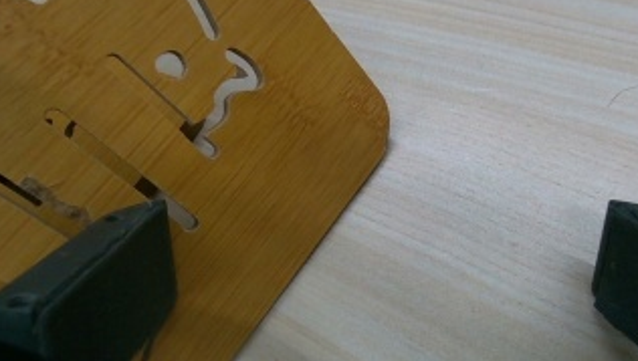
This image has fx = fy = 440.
If you measured from the camera, would pixel column 618, row 295 or pixel column 384, row 327 be closer? Reply in plain English. Looking at pixel column 618, row 295 and pixel column 384, row 327, the camera sits closer to pixel column 618, row 295.
Depth estimate for pixel column 560, row 325, please. Report lengths in inches. Reply in plain English. From the viewpoint of this photo, pixel column 560, row 325 is 3.7 inches away.
the depth at the panel at column 251, row 146? Report lengths in inches. Reply in plain English. The camera is separated from the panel at column 251, row 146 by 3.6 inches.
Camera-to-pixel column 614, row 267 range? Report lengths in inches. Reply in plain English. The distance from the camera to pixel column 614, row 267 comes out to 3.0 inches.
I want to know how far pixel column 580, row 148 is from the camera. Report lengths in inches. Reply in plain English. The distance from the camera to pixel column 580, row 148 comes out to 4.4 inches.
Guess how far pixel column 271, row 206 is from the lens. Report lengths in inches. Reply in plain English. The depth of pixel column 271, row 206 is 3.8 inches.
